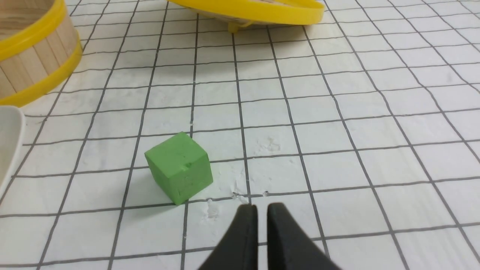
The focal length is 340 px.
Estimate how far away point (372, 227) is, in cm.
24.5
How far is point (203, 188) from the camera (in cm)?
27.4
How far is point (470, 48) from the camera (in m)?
0.418
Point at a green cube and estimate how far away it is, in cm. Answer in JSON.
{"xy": [177, 158], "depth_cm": 24.9}
